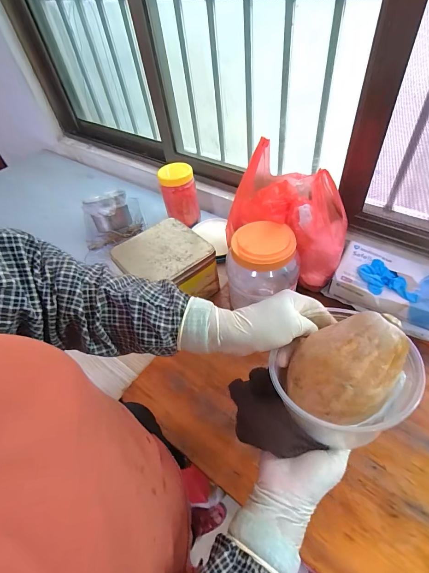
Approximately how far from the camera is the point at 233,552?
9.49 inches

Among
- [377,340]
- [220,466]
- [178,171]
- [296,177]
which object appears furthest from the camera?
[178,171]

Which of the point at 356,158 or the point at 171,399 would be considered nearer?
the point at 171,399

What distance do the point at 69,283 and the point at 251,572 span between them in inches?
11.53

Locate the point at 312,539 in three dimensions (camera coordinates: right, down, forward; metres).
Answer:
(0.135, 0.349, 0.388)

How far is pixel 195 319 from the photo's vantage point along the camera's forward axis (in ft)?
0.938

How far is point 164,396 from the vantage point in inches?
21.80

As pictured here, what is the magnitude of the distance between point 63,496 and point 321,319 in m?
0.275

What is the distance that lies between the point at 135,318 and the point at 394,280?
20.47 inches

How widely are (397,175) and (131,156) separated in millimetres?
882

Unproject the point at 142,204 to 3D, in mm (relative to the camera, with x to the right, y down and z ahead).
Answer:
(-240, -273, 1009)

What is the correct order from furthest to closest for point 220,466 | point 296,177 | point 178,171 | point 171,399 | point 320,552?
point 178,171 > point 296,177 > point 171,399 > point 220,466 > point 320,552

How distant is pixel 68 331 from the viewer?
30.1 cm

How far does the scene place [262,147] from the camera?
57.4 centimetres

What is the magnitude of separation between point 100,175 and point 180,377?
95.9cm

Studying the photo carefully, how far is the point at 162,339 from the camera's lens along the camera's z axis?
0.956ft

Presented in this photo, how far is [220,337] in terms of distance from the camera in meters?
0.286

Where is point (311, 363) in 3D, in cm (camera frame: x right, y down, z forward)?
(9.0, 7.2, 26.5)

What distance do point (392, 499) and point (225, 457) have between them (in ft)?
0.823

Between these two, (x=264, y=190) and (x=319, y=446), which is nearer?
(x=319, y=446)

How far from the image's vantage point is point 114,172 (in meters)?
1.152

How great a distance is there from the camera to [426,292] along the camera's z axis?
1.826 ft

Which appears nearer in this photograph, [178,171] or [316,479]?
[316,479]
